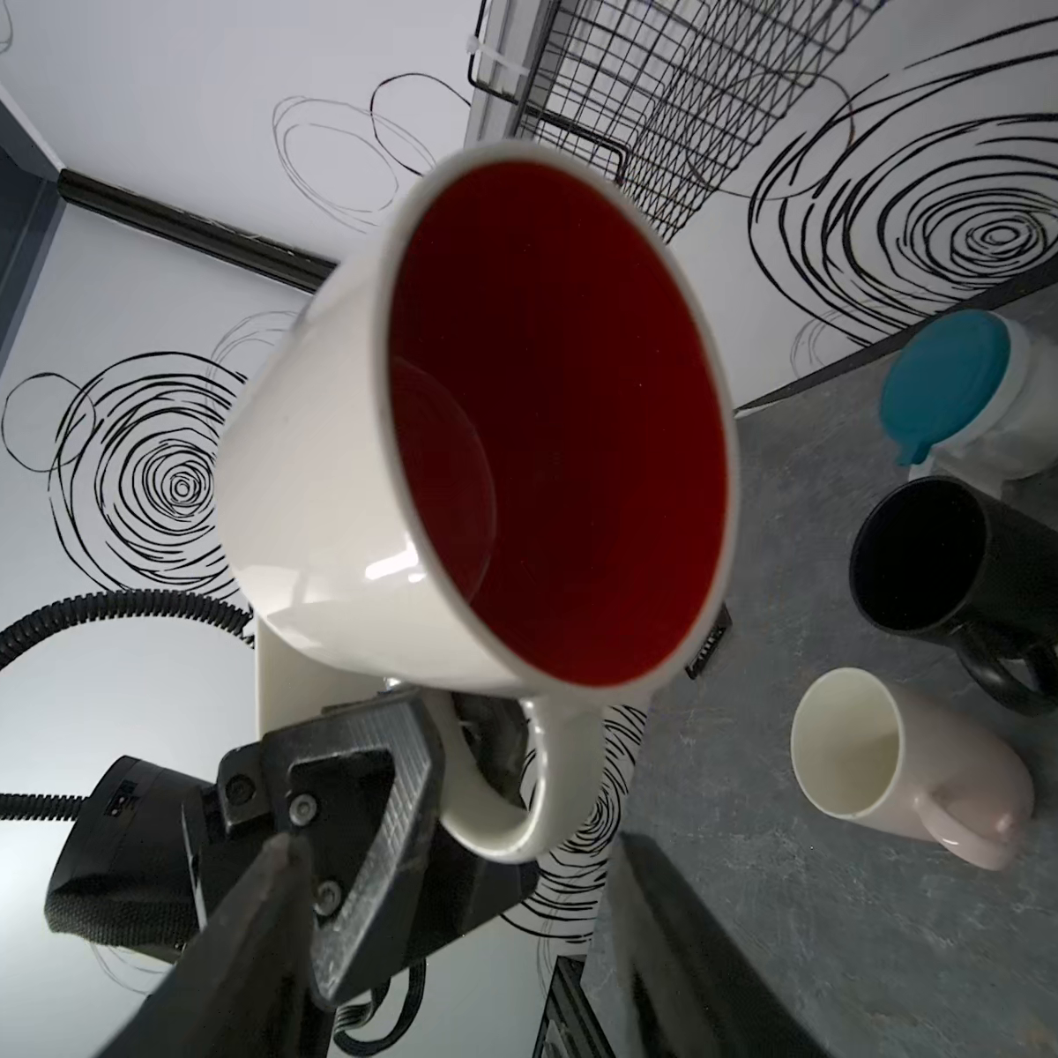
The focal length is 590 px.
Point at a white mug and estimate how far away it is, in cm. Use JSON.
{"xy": [875, 729], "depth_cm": 36.7}
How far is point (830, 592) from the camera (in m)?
0.530
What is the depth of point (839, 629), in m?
0.509
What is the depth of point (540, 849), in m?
0.106
